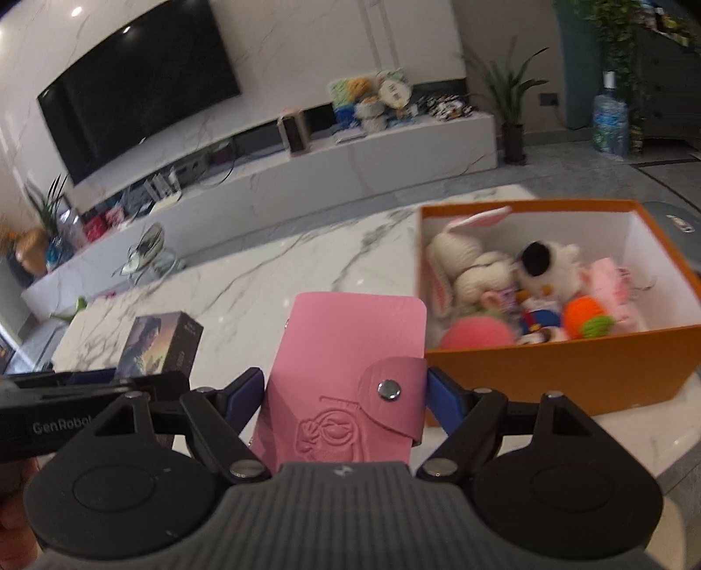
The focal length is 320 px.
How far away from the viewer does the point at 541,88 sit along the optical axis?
1.506 m

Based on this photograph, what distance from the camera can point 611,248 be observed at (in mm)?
330

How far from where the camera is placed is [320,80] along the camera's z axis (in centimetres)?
144.0

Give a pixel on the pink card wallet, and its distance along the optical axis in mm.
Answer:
(351, 373), 125 mm

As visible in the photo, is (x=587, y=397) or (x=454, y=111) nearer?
(x=587, y=397)

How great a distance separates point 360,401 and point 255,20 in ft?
5.997

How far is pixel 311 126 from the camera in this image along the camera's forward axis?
1.631 meters

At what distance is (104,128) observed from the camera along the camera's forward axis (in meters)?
1.274

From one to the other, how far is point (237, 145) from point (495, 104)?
4.776 ft

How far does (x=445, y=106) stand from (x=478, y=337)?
158.9 centimetres

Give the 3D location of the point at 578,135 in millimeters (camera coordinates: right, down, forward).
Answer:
(1641, -1126, 1666)

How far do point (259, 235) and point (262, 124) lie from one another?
0.617 m

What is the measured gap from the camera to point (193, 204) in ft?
4.979

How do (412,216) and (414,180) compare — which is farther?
(414,180)

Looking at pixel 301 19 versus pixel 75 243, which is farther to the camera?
pixel 75 243

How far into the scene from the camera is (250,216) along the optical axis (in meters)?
1.609

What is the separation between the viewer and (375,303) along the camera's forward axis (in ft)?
0.469

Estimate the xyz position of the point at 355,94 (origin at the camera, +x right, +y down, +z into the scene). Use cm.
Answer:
(5.3, -100.3, 142.3)
